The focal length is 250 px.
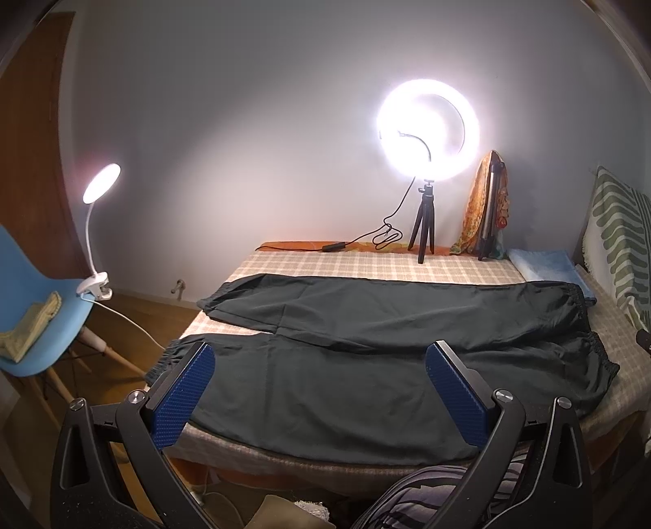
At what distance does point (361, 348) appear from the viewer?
1.153ft

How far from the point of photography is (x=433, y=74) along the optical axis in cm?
44.6

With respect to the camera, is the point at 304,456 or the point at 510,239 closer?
the point at 304,456

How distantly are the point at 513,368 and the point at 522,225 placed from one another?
1.870 ft

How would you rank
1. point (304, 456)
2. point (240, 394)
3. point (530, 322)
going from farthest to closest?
point (530, 322) > point (240, 394) > point (304, 456)

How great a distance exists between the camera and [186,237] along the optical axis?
0.850 m

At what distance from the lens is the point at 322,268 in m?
0.619

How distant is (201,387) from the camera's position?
3.56 inches

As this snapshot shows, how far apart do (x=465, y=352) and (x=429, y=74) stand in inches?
25.06

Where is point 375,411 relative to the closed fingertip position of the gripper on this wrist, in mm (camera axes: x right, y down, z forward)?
(65, 137, 135)

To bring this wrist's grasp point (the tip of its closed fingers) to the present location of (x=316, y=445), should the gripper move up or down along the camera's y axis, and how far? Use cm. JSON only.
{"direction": "down", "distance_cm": 16.1}

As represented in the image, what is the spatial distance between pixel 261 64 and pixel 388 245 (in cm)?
64.4

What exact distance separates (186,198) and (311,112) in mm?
516

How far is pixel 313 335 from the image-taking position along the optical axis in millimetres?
377

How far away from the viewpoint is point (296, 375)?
12.65 inches

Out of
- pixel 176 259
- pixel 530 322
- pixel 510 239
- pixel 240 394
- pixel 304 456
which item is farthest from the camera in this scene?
pixel 176 259

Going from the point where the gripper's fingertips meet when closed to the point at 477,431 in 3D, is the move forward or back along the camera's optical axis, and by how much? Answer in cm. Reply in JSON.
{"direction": "back", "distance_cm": 7.2}

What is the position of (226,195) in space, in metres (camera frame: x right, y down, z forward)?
(-0.301, -0.237, 0.731)

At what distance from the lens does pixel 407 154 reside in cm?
53.4

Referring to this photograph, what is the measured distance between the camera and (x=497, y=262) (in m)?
0.597

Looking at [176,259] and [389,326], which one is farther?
[176,259]

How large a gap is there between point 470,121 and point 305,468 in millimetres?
762

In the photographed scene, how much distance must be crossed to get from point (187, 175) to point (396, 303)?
0.754 m

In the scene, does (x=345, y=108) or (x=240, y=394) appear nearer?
(x=240, y=394)

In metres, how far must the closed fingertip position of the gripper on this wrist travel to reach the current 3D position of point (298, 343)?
0.259

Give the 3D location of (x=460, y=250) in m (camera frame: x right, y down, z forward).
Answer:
(0.411, -0.059, 0.662)

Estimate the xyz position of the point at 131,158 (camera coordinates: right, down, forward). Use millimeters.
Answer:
(-764, -445, 716)
